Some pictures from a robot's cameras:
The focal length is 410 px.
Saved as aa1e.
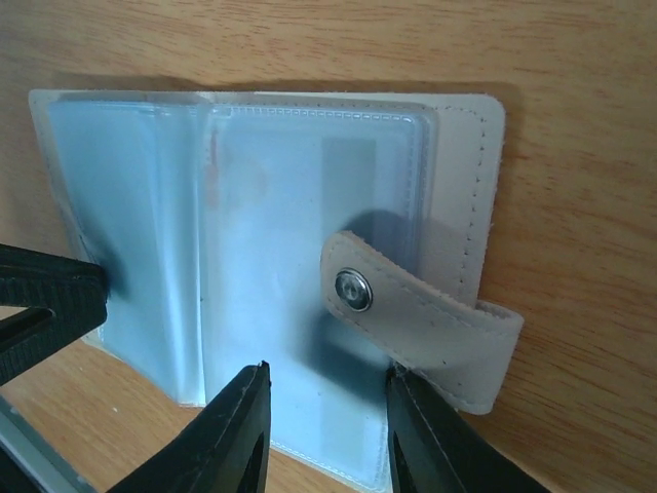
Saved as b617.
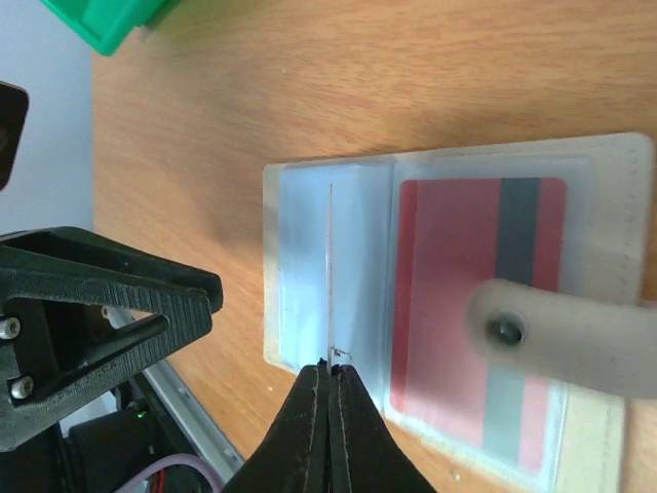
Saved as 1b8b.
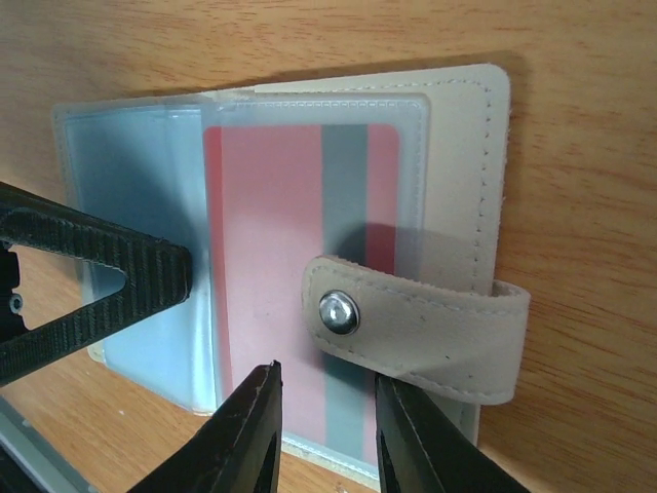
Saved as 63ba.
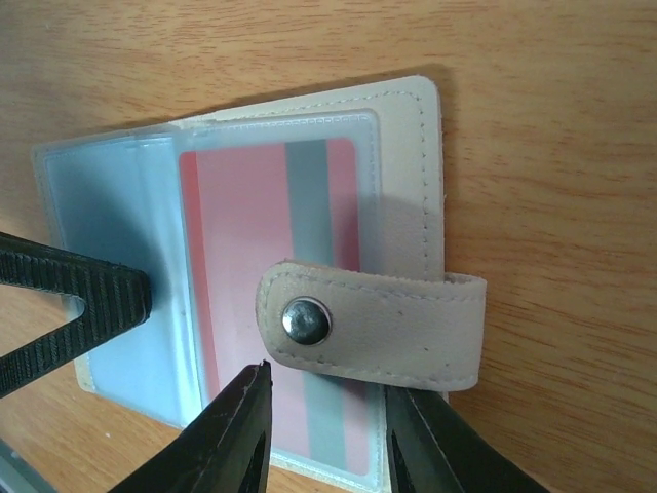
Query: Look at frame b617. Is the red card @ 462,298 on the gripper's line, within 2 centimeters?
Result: nope
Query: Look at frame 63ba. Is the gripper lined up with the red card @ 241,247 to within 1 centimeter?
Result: nope
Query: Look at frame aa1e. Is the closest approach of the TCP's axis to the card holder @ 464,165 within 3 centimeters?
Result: nope
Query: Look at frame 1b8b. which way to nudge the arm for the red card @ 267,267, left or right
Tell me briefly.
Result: My answer: left.
